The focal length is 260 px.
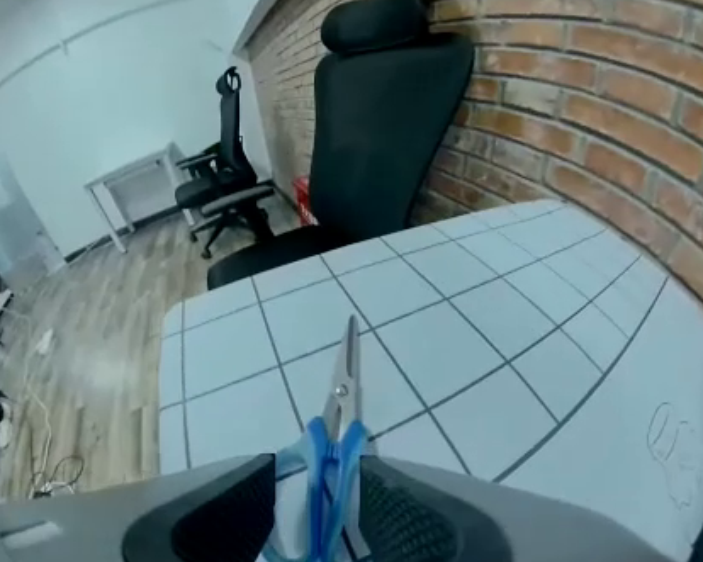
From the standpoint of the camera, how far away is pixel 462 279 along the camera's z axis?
219mm

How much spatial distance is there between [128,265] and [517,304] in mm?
2574

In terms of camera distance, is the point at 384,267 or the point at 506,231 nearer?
the point at 384,267

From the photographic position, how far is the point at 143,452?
2.103 feet

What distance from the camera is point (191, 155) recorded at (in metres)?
2.214

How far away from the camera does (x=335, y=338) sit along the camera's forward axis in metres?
0.170

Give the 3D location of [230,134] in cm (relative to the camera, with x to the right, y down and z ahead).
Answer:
(-74.9, -98.3, 148.9)

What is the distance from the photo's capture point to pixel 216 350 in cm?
16.2

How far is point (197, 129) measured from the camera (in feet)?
6.972

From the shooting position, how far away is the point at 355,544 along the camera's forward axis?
7.6 centimetres

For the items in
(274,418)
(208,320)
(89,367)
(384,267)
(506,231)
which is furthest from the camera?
(89,367)

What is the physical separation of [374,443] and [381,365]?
49 mm

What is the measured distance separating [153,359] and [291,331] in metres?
1.288

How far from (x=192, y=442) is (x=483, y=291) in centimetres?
23.8

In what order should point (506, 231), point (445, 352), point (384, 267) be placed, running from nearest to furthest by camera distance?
point (445, 352) < point (384, 267) < point (506, 231)

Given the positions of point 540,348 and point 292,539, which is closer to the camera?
point 292,539

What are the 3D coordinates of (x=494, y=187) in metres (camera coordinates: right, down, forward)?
(0.304, -0.204, 0.519)

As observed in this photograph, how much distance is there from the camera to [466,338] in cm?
16.9

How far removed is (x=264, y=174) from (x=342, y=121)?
2237mm

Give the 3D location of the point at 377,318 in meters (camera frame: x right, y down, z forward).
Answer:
(0.019, 0.027, 0.185)

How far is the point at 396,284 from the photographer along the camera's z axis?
21.4 centimetres

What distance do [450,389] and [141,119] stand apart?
10.098ft

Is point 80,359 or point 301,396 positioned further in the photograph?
point 80,359
